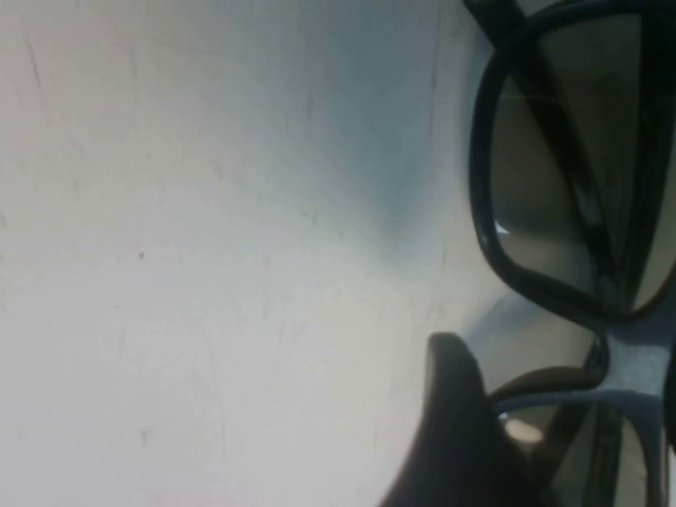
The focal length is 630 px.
Query: What distance is point column 661, row 115 from the camera at?
A. 217 millimetres
B. 131 millimetres
Result: B.
Query: Looking at this photo, what's the depth of point column 570, row 222?
A. 32 millimetres
B. 15 millimetres
C. 66 millimetres
D. 138 millimetres
Result: D.
Query: What's the distance between point column 635, row 261 and point column 167, row 200?
A. 207 millimetres
B. 100 millimetres
C. 427 millimetres
D. 48 millimetres
Result: B.
Query: which one closer to camera, point column 515, row 470 or point column 167, row 200?
A. point column 167, row 200
B. point column 515, row 470
Result: B.
Query: I need the actual distance from point column 300, row 174 to point column 106, row 211, not the on-screen one.
A. 14 millimetres
B. 29 millimetres
C. 21 millimetres
D. 42 millimetres
Result: D.
Query: Tell me the distance between the camera and point column 106, row 211.
A. 135 millimetres
B. 91 millimetres
Result: A.
Query: What's the distance between point column 570, row 222 and point column 661, row 115?
A. 27 millimetres
B. 41 millimetres
Result: A.
Query: Camera distance of point column 635, row 261?
A. 136 millimetres
B. 195 millimetres
C. 95 millimetres
D. 67 millimetres
Result: A.
